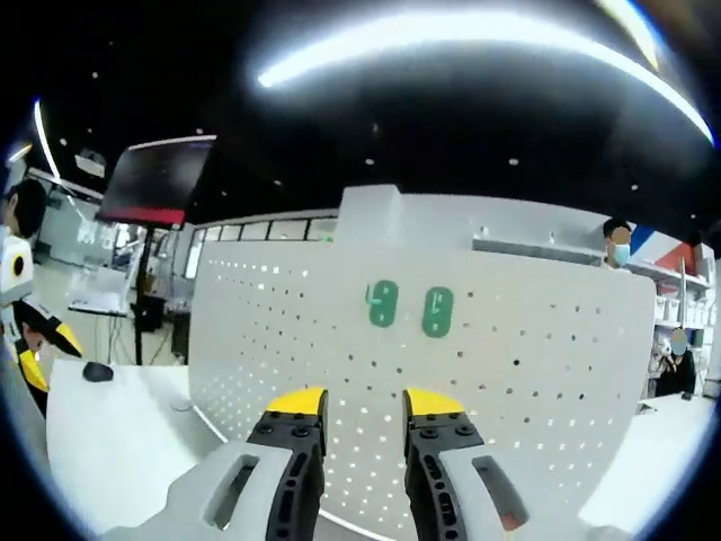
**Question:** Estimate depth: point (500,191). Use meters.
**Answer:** 2.35 m

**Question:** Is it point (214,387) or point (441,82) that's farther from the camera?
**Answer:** point (441,82)

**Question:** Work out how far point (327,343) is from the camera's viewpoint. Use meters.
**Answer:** 0.25 m

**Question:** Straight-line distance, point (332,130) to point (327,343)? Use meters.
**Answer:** 2.51 m

